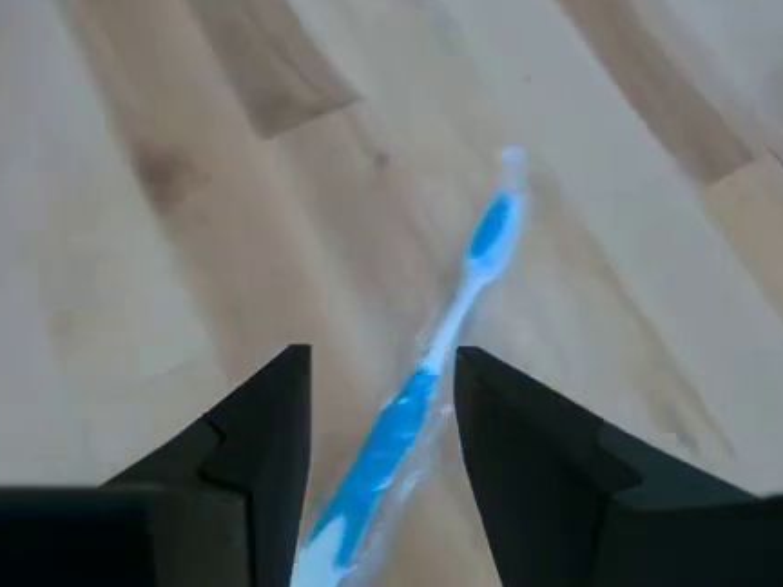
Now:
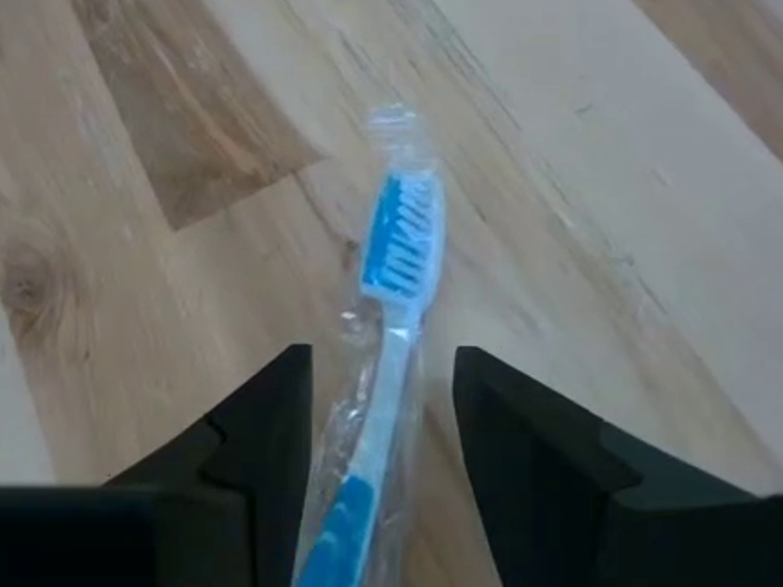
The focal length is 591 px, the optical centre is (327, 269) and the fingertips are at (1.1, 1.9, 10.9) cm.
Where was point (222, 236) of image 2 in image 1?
[295, 145]
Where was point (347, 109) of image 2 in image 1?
[377, 66]
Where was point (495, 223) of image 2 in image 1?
[472, 146]
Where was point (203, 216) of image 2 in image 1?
[282, 131]
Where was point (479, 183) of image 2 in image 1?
[463, 122]
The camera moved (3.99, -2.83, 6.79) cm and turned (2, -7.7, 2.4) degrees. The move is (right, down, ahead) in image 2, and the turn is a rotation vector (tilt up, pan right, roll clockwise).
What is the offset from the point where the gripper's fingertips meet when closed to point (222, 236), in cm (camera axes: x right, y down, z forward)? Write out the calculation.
Match in image 1: (295, 145)
Lens distortion: small
With the camera's turn undone = (295, 145) rotated by (-2, 7.7, -2.4) degrees = (370, 166)
Parallax in x = 370 - 222 = 148 px
Pixels from centre = 370 - 327 = 43 px
Depth = (focal length × move right - pixels from centre × move ahead) / parallax = (591 × 3.99 - 43 × 6.79) / 148 = (2358.09 - 291.97) / 148 = 2066.12 / 148 = 14.0 cm
Right of the camera = (x - centre x) × depth / focal length = (222 - 327) × 14.0 / 591 = -2.5 cm
Down from the camera = (y - centre y) × depth / focal length = (236 - 269) × 14.0 / 591 = -0.8 cm
Offset = (right, down, depth) - fingertips = (-2.5, -0.8, 14.0) - (1.1, 1.9, 10.9) = (-3.6, -2.7, 3.1) cm
Between the fingers? no
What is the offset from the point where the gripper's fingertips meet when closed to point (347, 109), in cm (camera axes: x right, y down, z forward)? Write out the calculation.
Match in image 1: (377, 66)
Lens distortion: small
With the camera's turn undone = (377, 66) rotated by (-2, 7.7, -2.4) degrees = (449, 81)
Parallax in x = 449 - 347 = 102 px
Pixels from centre = 449 - 327 = 122 px
Depth = (focal length × move right - pixels from centre × move ahead) / parallax = (591 × 3.99 - 122 × 6.79) / 102 = (2358.09 - 828.38) / 102 = 1529.71 / 102 = 15.0 cm
Right of the camera = (x - centre x) × depth / focal length = (347 - 327) × 15.0 / 591 = 0.5 cm
Down from the camera = (y - centre y) × depth / focal length = (109 - 269) × 15.0 / 591 = -4.1 cm
Offset = (right, down, depth) - fingertips = (0.5, -4.1, 15.0) - (1.1, 1.9, 10.9) = (-0.6, -6.0, 4.1) cm
Between the fingers? no
